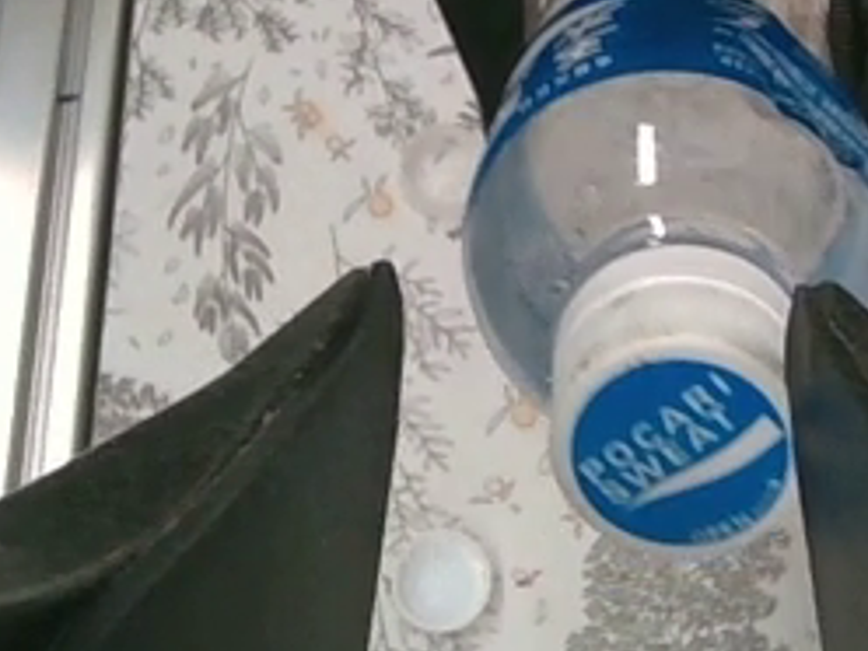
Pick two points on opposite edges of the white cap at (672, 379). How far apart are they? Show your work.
Real span ≈ 3.5 cm
Opposite edges: (672, 246), (672, 554)
Apparent span = 554 − 246 = 308 px
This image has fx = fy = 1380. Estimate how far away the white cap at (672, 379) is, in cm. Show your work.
Depth = focal length × real span / apparent span = 1380 × 3.5 / 308 = 15.7 cm
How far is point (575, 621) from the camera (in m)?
0.443
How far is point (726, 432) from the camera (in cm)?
14.8
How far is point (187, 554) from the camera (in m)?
0.076
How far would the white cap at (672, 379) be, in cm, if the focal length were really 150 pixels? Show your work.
Depth = focal length × real span / apparent span = 150 × 3.5 / 308 = 1.7 cm
